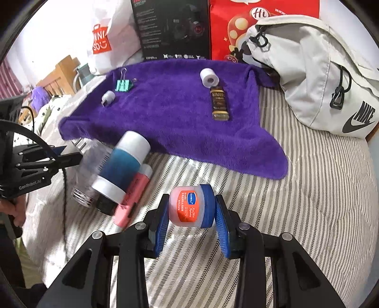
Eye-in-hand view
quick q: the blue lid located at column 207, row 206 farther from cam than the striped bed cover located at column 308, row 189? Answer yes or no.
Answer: No.
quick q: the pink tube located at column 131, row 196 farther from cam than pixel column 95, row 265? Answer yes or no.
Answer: Yes.
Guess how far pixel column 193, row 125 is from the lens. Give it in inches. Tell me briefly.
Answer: The camera is separated from pixel column 193, row 125 by 7.6 in.
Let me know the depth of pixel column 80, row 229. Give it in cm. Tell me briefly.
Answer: Along the camera's viewing axis, pixel column 80, row 229 is 13.2 cm out.
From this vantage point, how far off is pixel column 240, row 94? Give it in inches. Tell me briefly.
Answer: Looking through the camera, pixel column 240, row 94 is about 8.8 in away.
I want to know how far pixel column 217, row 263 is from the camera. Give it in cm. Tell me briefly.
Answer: From the viewpoint of this photo, pixel column 217, row 263 is 11.1 cm away.
